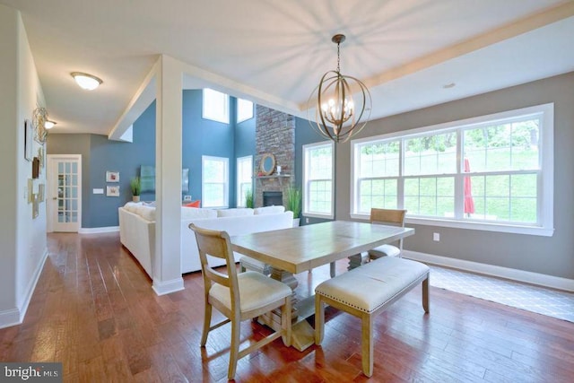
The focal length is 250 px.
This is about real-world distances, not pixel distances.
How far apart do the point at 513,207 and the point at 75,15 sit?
5.05m

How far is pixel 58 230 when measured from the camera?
20.7 ft

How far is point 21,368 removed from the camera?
1.53 meters

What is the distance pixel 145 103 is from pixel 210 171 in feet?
13.7

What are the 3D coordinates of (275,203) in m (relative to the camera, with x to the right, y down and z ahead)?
(-0.29, 0.30, 6.44)

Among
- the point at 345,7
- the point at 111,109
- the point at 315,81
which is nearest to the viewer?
the point at 345,7

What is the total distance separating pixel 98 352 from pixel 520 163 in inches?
182

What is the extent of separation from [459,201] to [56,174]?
28.5 ft

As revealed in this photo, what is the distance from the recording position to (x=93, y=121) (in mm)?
5312

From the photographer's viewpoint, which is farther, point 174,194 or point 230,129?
point 230,129

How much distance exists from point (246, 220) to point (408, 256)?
2649mm

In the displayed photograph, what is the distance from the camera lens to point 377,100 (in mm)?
3691

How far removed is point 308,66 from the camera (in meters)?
2.95

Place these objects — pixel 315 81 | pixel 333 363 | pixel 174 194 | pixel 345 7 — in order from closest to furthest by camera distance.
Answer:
pixel 333 363
pixel 345 7
pixel 174 194
pixel 315 81

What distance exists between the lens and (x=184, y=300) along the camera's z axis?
2463 millimetres

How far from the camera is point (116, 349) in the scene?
1.70m

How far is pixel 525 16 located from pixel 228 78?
9.72 ft

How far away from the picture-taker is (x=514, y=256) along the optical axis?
10.2 feet

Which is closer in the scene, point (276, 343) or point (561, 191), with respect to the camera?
point (276, 343)

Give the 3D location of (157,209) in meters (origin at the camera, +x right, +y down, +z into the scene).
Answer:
(-1.39, 0.19, 2.69)

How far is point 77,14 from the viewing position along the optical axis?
2.09m

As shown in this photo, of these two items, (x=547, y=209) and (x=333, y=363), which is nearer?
(x=333, y=363)

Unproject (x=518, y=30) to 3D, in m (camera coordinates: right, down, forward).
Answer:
(1.98, -1.37, 2.14)
